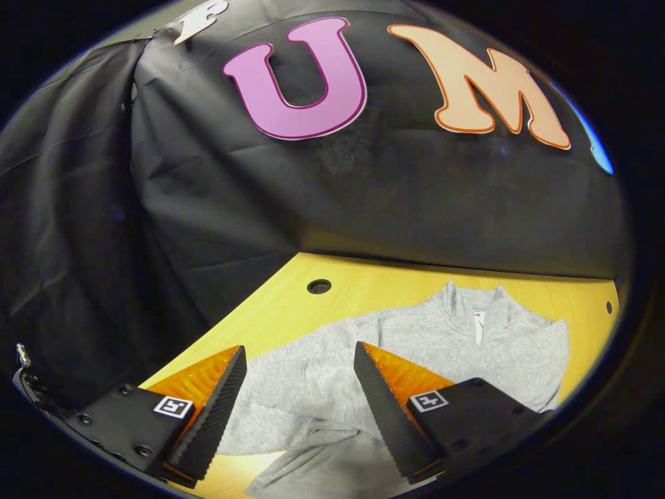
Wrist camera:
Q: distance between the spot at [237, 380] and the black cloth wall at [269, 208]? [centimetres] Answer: 45.1 centimetres.
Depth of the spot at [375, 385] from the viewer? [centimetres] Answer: 10.1 centimetres.
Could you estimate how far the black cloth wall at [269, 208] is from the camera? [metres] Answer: 0.497 metres.
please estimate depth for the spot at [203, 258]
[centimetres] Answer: 57.6 centimetres.
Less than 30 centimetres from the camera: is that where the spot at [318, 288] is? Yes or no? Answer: No.
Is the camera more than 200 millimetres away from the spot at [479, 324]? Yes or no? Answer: Yes.
